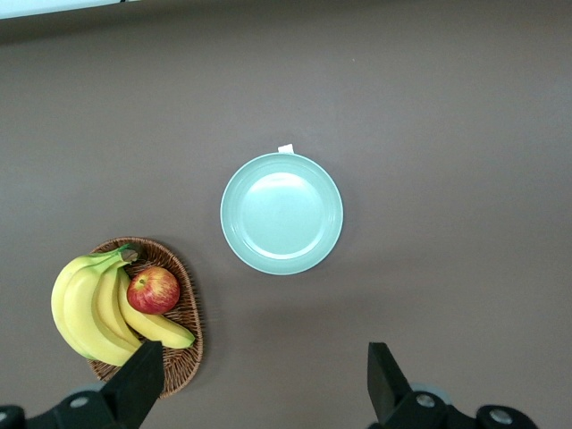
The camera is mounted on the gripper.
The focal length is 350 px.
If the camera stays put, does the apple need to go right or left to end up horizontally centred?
right
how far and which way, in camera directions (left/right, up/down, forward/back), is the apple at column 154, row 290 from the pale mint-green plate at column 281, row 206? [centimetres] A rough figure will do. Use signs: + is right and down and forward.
[-19, 13, -5]
